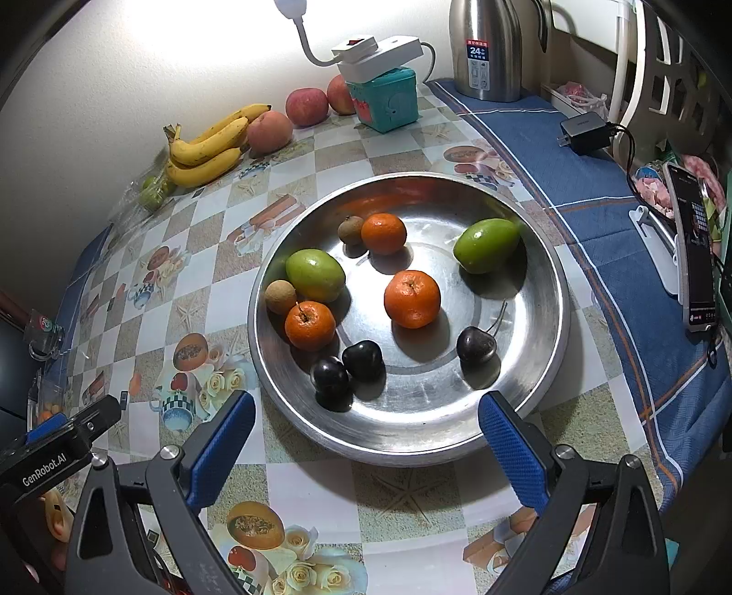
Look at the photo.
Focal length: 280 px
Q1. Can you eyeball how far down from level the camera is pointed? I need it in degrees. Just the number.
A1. 59

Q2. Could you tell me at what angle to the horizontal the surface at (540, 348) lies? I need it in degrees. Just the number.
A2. 62

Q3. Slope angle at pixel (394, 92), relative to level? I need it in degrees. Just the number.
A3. 85

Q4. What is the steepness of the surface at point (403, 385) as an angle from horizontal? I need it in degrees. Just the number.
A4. 2

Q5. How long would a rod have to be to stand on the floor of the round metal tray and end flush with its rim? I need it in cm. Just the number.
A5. 3

